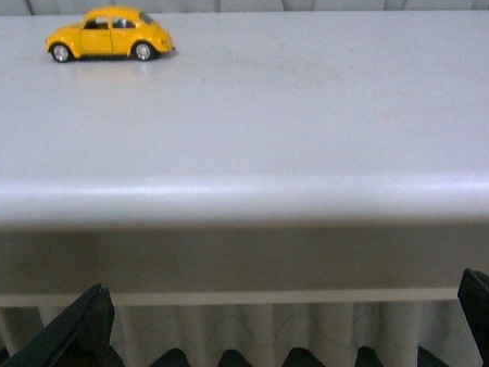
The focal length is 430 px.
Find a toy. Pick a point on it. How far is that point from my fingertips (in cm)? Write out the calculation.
Where the fingertips would meet: pixel (265, 286), depth ≈ 10.0 cm
Toy: pixel (112, 32), depth ≈ 41.0 cm
Ahead = object depth − fingertip depth = 41.0 − 10.0 = 31.0 cm
Right of the fingertips ≈ -12.1 cm
Down from the fingertips ≈ -17.3 cm
Straight-line distance = √(ahead² + right² + down²) = √(31.0² + (-12.1)² + (-17.3)²) = 37.5 cm
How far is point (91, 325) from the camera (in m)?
0.087
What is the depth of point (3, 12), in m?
0.597
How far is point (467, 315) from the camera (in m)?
0.097
